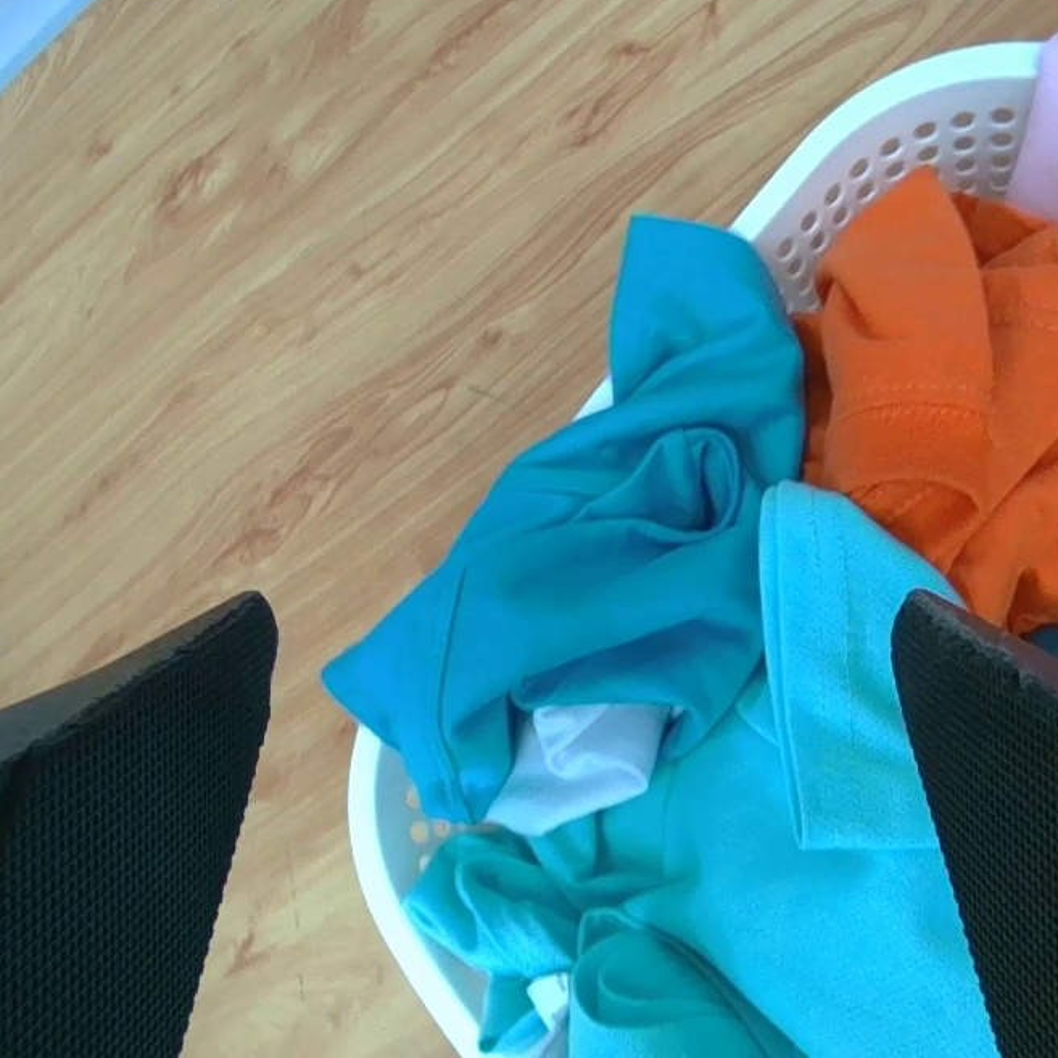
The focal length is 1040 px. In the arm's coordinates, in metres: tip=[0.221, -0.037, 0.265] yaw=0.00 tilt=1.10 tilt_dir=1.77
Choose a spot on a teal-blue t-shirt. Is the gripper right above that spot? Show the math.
Teal-blue t-shirt: at (615, 540)
Where the gripper would land: (771, 624)
Gap right in the image: about -0.051 m
Gap up in the image: about 0.027 m
Image right, in the arm's axes = (cos(yaw), sin(yaw)) = (cos(0.00), sin(0.00)) = (1.000, 0.000)
Image up, in the arm's axes = (-sin(yaw), cos(yaw)) = (0.000, 1.000)
Move = gap right * image right + gap up * image up = -0.051 * (1.000, 0.000) + 0.027 * (0.000, 1.000) = (-0.051, 0.027) m
New position = tip + move = (0.221, -0.037) + (-0.051, 0.027) = (0.170, -0.010) m
Length of the move = sqrt((-0.051)^2 + 0.027^2) = 0.058 m
Lined up (within 0.02 m)? 0.058 >= 0.02, so no
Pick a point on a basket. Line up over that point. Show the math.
Basket: at (920, 128)
Where the gripper would land: (771, 624)
Gap right in the image: about 0.042 m
Gap up in the image: about 0.157 m
Image right, in the arm's axes = (cos(yaw), sin(yaw)) = (cos(0.00), sin(0.00)) = (1.000, 0.000)
Image up, in the arm's axes = (-sin(yaw), cos(yaw)) = (0.000, 1.000)
Move = gap right * image right + gap up * image up = 0.042 * (1.000, 0.000) + 0.157 * (0.000, 1.000) = (0.042, 0.157) m
New position = tip + move = (0.221, -0.037) + (0.042, 0.157) = (0.263, 0.120) m
Length of the move = sqrt(0.042^2 + 0.157^2) = 0.163 m
Lined up to begin with (within 0.02 m)? 0.163 >= 0.02, so no
